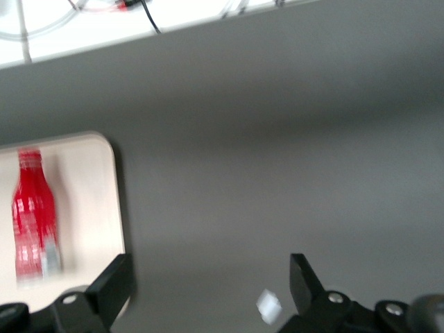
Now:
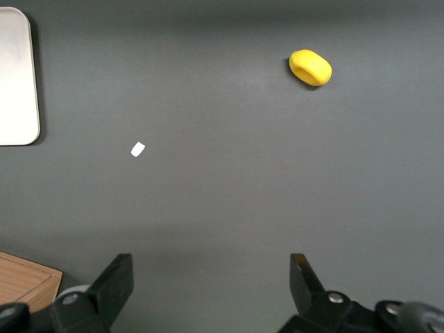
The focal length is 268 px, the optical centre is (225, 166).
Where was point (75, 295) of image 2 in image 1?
on the gripper
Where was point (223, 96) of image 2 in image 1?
[380, 205]
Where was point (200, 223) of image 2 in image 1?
out of view
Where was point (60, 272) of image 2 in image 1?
out of view
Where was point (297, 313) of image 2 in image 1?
on the gripper
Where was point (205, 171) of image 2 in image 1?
hidden
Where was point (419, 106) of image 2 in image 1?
out of view
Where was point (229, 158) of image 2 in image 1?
[403, 294]
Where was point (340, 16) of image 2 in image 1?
out of view
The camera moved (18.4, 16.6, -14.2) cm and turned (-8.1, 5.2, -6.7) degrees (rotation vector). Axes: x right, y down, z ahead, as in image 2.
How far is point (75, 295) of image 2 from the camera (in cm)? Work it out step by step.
Match in image 1: it moves with the camera, so can't triangulate
Depth by eye ≈ 10.2 cm
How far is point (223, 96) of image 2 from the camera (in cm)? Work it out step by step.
Match in image 1: (380, 205)
Lens distortion: small
Corrected for the turn = (380, 205) rotated by (8.1, -5.2, 6.7) degrees = (344, 181)
Disparity in x = 344 − 223 = 121 px
Pixels from centre = 344 − 225 = 119 px
Depth = (focal length × move right − pixels from centre × move ahead) ÷ disparity = (268 × 18.4 − 119 × (-14.2)) ÷ 121 = (4931.2 − (-1689.8)) ÷ 121 = 6621 ÷ 121 = 54.7 cm
